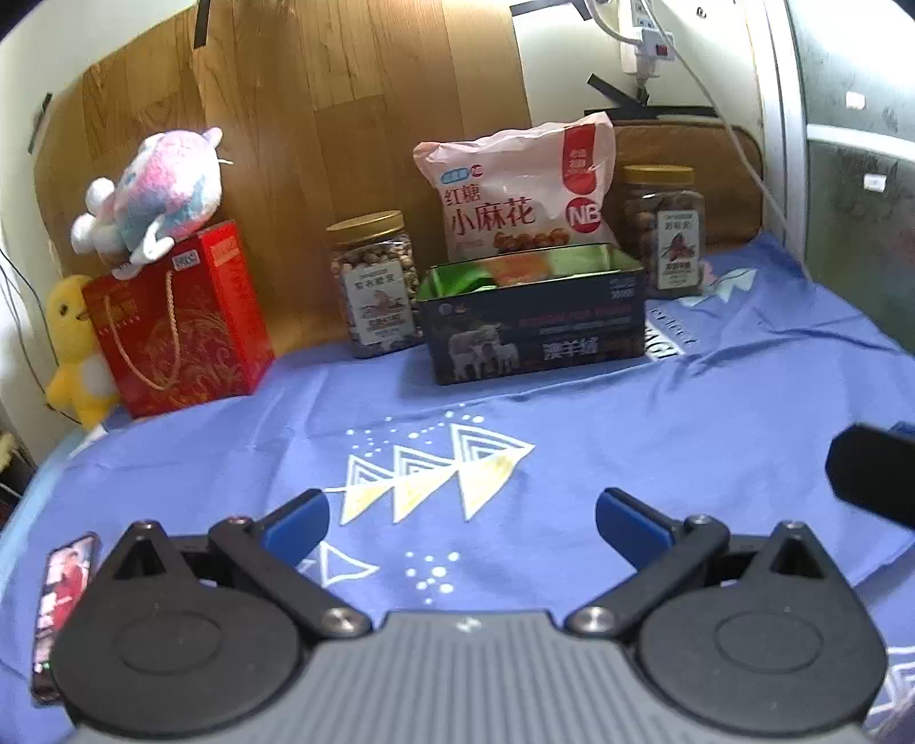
<question>in the image, relative to the nut jar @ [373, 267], is the red gift box @ [182, 337] left or right?</question>
<answer>Left</answer>
<question>Using the plush toy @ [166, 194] as the anchor, which vertical direction in the image is the red gift box @ [182, 337]? Answer up or down.</question>
<answer>Down</answer>
<question>So the gripper opens to 12 centimeters. Is the nut jar narrow enough for it?</question>
<answer>Yes</answer>
